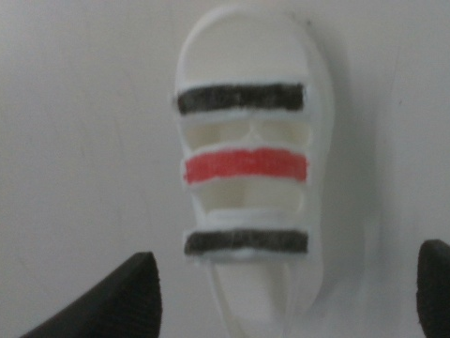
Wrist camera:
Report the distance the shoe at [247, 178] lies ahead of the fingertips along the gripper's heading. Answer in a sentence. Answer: Moving straight along its axis, the tool tip reaches the level of the shoe at [247, 178] after 25 millimeters.
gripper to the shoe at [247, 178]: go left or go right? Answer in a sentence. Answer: From the hand's current position, the shoe at [247, 178] is to the left.
